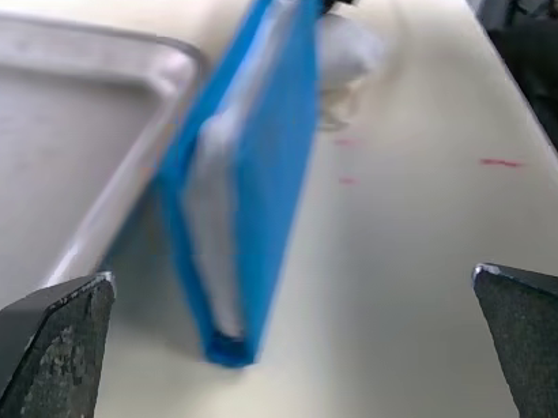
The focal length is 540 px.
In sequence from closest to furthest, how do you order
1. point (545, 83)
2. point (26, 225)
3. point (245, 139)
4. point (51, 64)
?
point (245, 139) → point (26, 225) → point (51, 64) → point (545, 83)

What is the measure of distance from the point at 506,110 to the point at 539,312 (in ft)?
0.978

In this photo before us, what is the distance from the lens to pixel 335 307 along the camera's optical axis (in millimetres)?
213

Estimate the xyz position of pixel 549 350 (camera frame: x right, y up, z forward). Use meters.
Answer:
(0.040, -0.021, 0.080)

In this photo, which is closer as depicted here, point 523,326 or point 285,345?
point 523,326

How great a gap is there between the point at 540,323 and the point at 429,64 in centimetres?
34.2

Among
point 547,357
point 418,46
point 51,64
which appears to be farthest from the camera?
point 418,46

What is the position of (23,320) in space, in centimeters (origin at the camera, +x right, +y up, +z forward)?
(-3.4, -1.5, 6.9)

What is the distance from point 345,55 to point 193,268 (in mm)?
194

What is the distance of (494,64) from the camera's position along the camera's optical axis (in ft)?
1.321

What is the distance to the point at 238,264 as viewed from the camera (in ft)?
0.529

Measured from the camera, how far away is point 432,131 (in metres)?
0.324

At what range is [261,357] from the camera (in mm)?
191

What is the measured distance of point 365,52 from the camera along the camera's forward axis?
0.313 metres

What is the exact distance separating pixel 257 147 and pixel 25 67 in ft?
0.827

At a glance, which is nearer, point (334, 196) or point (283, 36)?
point (283, 36)

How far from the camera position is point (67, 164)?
266 millimetres

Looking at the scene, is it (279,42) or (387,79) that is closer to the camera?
(279,42)

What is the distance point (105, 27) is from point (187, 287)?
230 mm

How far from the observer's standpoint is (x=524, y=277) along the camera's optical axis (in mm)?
89

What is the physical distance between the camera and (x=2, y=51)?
1.116 ft

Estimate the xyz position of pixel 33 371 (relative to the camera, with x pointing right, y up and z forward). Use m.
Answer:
(-0.030, -0.020, 0.064)

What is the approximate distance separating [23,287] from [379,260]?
5.78 inches
